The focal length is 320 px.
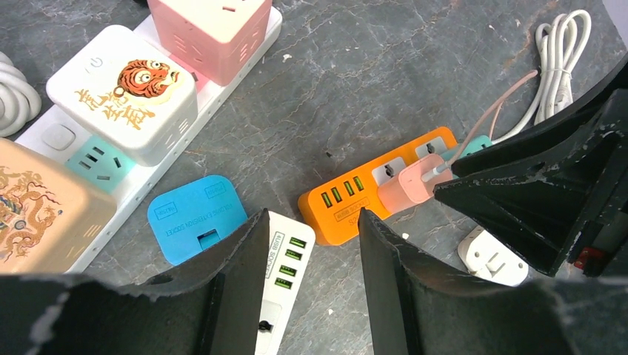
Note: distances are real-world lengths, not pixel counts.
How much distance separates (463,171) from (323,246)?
0.425 ft

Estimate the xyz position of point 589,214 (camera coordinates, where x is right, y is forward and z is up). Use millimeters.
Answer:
(114, 134, -15)

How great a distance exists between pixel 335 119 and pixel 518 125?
0.733 ft

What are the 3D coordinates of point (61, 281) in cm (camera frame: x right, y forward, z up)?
(-2.8, 3.4, -1.1)

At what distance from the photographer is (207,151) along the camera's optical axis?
0.265 m

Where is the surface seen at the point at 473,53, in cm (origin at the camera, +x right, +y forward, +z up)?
(18.1, 37.4, 14.8)

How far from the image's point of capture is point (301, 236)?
244 mm

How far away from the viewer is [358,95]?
0.318 meters

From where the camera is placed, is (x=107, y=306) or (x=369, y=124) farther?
(x=369, y=124)

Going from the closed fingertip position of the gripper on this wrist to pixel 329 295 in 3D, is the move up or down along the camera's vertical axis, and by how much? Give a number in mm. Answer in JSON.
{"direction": "down", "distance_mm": 81}

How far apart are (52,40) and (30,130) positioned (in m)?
0.089

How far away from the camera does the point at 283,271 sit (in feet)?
0.781

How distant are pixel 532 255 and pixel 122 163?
26.1 centimetres

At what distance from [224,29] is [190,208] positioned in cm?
12.7

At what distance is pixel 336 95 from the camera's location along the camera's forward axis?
311 millimetres

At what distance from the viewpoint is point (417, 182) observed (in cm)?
23.1

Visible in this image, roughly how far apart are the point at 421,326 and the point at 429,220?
26.7 cm

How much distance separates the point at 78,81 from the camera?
0.543 feet

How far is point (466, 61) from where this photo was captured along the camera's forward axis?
368mm

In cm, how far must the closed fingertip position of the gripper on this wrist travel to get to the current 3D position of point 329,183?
11.0

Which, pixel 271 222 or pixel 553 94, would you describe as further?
pixel 553 94

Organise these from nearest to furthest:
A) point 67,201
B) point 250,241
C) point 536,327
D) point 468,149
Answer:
1. point 536,327
2. point 250,241
3. point 67,201
4. point 468,149

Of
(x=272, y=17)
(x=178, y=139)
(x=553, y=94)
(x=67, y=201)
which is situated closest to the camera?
(x=67, y=201)

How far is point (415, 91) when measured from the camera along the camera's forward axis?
33.9cm

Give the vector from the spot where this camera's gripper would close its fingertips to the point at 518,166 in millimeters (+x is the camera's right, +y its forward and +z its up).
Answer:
(102, 11, 25)

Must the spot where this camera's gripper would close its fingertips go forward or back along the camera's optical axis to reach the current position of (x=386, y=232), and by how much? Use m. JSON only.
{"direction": "back", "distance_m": 0.036}
